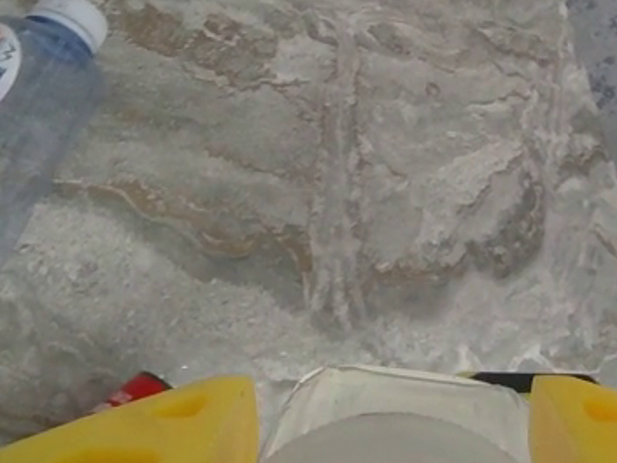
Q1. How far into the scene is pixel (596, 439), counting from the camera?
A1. 71 millimetres

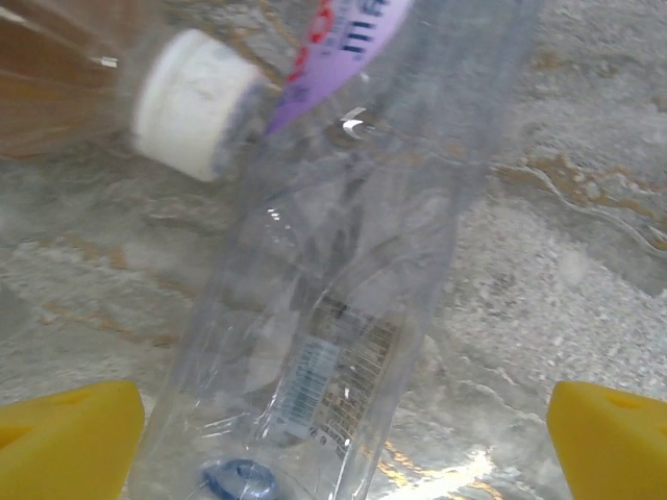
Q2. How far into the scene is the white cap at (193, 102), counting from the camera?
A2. 83 millimetres

